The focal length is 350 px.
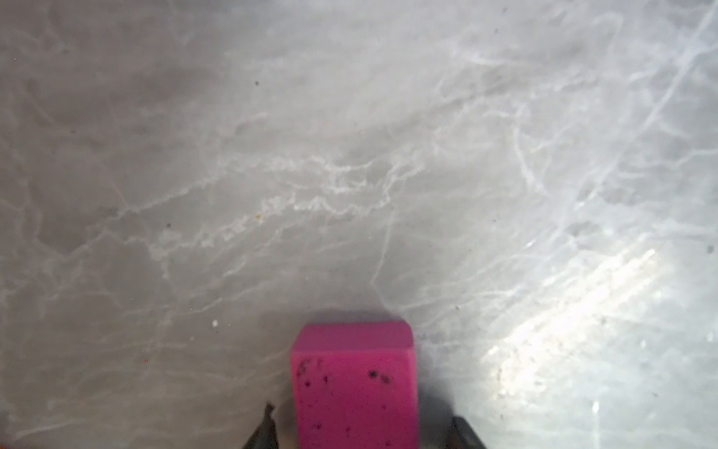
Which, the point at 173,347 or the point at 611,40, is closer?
the point at 611,40

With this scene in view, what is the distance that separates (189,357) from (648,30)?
13.6 centimetres

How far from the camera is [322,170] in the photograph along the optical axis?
0.292 ft

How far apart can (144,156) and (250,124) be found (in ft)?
0.097

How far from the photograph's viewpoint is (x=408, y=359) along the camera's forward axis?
0.255 feet

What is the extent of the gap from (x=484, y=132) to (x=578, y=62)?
2.4 centimetres

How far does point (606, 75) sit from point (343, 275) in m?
0.075

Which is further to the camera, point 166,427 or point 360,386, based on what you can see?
point 166,427

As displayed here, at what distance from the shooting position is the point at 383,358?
0.256 feet

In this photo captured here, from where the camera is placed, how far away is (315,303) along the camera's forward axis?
0.093 m

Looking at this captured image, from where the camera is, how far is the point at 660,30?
0.254ft

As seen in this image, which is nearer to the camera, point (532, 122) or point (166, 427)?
point (532, 122)

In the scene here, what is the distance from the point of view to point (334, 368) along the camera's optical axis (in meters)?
0.079

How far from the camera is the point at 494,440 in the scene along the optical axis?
0.093 m

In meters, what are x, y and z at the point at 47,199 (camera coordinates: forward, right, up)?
(0.098, -0.085, 0.006)

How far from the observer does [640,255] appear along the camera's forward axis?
0.274ft

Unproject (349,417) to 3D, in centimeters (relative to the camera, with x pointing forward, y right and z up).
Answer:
(7.9, -0.2, -4.2)

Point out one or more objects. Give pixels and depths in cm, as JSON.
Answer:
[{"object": "pink block", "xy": [353, 365], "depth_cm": 7.8}]
